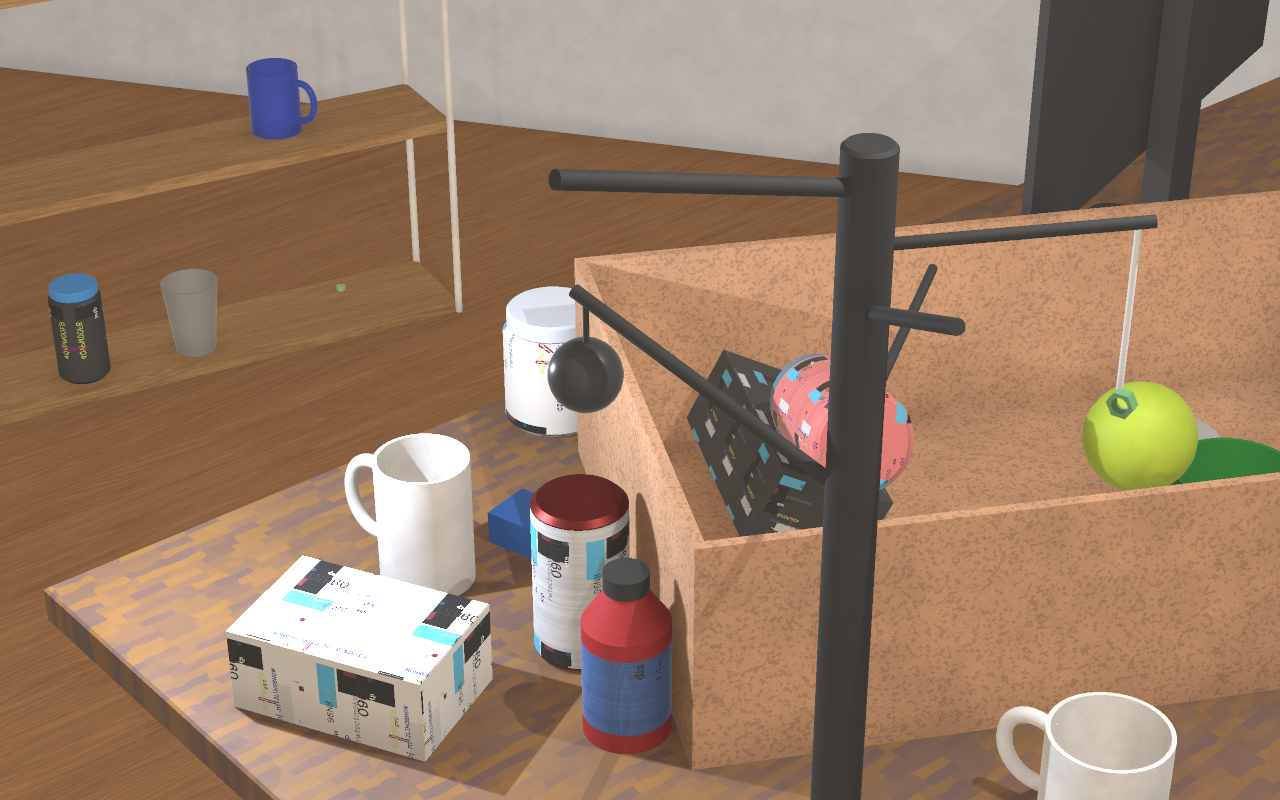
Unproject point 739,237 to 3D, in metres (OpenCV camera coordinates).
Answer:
(0.163, -0.266, 3.719)

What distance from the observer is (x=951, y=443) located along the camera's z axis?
1.797 m

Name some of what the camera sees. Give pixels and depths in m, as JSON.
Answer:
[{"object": "nut", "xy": [1119, 410], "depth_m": 1.131}, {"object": "bottle", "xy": [626, 662], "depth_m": 1.432}]

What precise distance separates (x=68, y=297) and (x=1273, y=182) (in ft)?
5.661

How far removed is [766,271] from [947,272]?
5.80 inches

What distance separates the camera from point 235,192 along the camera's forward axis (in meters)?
3.874

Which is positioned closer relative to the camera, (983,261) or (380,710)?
(380,710)

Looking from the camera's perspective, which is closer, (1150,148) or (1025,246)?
(1025,246)

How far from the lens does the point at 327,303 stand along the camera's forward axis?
3.485 m

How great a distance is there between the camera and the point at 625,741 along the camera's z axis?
1.464 m

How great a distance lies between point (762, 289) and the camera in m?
1.747

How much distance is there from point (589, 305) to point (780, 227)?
8.395 feet

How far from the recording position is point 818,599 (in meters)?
1.408

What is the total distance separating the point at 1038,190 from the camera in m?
1.778

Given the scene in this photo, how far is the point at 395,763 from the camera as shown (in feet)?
4.797

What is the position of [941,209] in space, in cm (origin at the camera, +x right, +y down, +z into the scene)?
(50.5, -31.9, 380.9)

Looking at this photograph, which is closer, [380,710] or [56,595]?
[380,710]

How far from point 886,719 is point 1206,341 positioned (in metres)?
0.556
